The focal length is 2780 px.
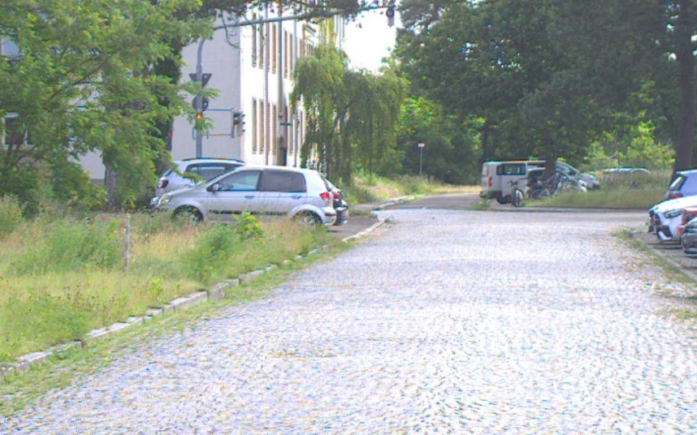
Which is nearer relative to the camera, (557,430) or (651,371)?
(557,430)

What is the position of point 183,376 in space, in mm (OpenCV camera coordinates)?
(-1196, 1156, 20248)

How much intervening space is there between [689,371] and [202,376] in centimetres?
351

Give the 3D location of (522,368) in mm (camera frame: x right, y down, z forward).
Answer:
(1257, 1088, 20162)

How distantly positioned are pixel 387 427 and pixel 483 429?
2.58ft

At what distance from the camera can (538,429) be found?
1535 cm

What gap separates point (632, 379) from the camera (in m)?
19.3

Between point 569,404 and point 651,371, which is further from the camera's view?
point 651,371

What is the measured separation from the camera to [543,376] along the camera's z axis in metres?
19.2

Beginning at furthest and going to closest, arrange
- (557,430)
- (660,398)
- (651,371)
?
(651,371)
(660,398)
(557,430)

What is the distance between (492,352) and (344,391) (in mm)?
3749

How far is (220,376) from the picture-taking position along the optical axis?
20.2 m

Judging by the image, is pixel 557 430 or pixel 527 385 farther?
pixel 527 385

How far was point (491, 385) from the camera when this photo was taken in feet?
60.4

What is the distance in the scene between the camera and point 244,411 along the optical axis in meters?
17.1

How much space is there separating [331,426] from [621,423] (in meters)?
1.66

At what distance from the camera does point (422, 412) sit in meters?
16.4

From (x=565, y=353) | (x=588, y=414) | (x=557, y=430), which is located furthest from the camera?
(x=565, y=353)

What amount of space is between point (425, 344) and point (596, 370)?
3081 mm

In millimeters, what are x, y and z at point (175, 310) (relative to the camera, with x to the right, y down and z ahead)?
(-1791, 956, 28783)

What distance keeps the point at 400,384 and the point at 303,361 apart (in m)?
2.01

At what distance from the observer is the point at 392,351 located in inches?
908

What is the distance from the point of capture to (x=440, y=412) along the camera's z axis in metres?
16.4
